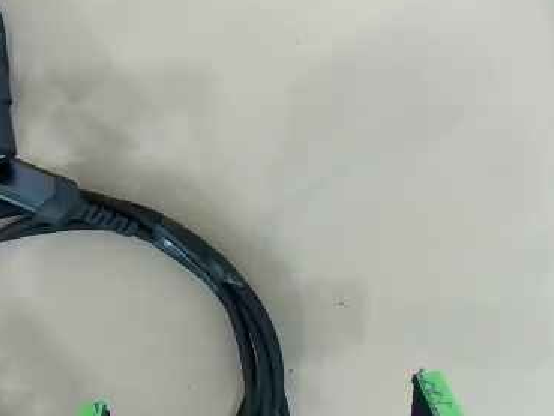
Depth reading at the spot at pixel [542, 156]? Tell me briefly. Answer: In this image, the depth of the spot at pixel [542, 156] is roughly 23.4 cm.
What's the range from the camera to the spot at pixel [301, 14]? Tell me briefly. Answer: Looking through the camera, the spot at pixel [301, 14] is about 20.7 cm away.
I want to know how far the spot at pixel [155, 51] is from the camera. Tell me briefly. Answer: Seen from the camera, the spot at pixel [155, 51] lies at a depth of 20.0 cm.
